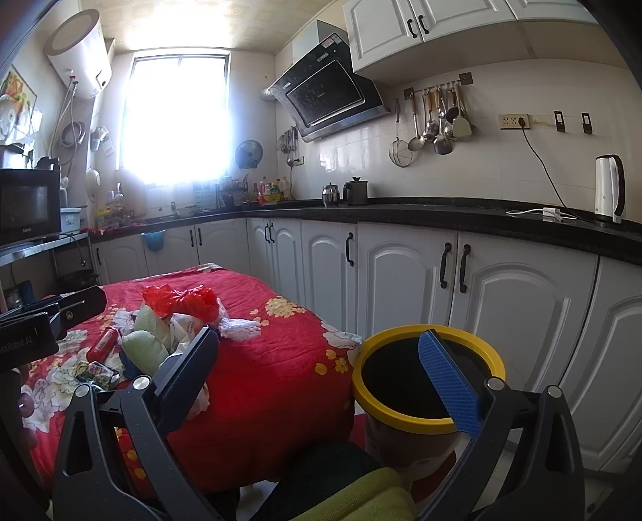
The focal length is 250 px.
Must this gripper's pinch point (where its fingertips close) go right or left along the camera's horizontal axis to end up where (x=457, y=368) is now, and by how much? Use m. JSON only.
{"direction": "right", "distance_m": 0.050}

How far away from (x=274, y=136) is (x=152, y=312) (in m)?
2.52

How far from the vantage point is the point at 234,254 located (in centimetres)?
184.0

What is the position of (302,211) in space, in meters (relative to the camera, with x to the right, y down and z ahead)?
(-0.079, -0.242, 1.129)

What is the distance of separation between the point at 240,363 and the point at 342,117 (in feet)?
5.31

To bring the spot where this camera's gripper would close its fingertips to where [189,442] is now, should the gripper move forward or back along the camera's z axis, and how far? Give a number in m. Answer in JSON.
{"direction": "forward", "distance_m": 0.045}

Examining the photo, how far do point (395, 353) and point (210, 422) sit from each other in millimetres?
378

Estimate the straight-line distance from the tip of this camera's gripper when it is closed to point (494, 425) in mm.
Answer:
98

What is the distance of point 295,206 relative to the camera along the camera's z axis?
1.52 m

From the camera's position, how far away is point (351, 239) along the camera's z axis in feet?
3.01

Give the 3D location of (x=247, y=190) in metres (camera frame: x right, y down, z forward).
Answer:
(-0.696, -0.707, 2.253)

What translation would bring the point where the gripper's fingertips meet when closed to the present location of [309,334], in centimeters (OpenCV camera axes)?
(-1.7, 7.5, 24.8)

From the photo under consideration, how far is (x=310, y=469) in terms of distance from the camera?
224 mm

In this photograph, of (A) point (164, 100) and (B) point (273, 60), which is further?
(B) point (273, 60)

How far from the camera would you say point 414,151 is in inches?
46.30

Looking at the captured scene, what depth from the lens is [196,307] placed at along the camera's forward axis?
329 mm

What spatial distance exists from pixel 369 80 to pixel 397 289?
3.810ft

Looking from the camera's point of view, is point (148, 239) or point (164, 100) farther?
point (164, 100)

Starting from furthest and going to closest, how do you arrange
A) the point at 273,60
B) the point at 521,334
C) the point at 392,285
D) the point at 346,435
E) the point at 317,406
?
the point at 273,60 → the point at 392,285 → the point at 521,334 → the point at 346,435 → the point at 317,406

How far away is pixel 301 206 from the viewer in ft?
5.00

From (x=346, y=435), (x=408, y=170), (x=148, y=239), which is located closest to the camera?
(x=346, y=435)

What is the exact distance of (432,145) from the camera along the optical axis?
1.08m

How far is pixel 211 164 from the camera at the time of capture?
2091 mm

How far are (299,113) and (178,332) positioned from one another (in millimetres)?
1947

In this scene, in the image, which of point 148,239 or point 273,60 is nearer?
point 148,239

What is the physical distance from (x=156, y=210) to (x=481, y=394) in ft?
8.04

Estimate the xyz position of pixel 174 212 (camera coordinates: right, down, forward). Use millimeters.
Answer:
(-1343, -473, 1965)
